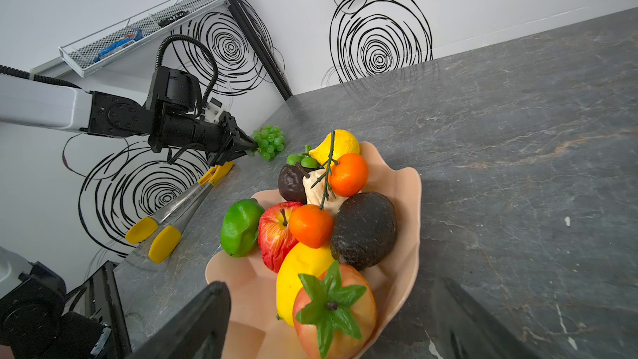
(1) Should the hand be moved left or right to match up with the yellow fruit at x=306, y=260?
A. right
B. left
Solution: B
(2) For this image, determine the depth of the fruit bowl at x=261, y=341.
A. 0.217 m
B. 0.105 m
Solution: A
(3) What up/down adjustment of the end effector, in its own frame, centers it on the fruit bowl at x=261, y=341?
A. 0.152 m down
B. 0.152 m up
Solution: A
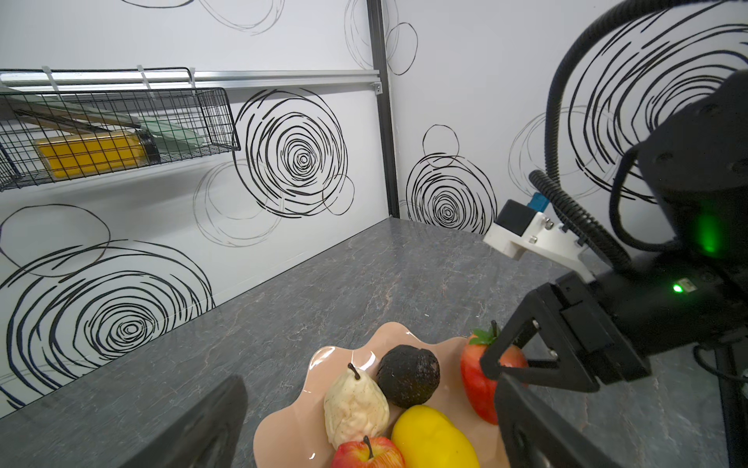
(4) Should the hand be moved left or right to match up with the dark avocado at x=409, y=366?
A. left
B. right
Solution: B
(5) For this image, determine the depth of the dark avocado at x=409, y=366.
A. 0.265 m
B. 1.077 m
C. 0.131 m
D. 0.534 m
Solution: A
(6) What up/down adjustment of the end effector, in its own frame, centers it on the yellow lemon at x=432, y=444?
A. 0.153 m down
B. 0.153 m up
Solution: A
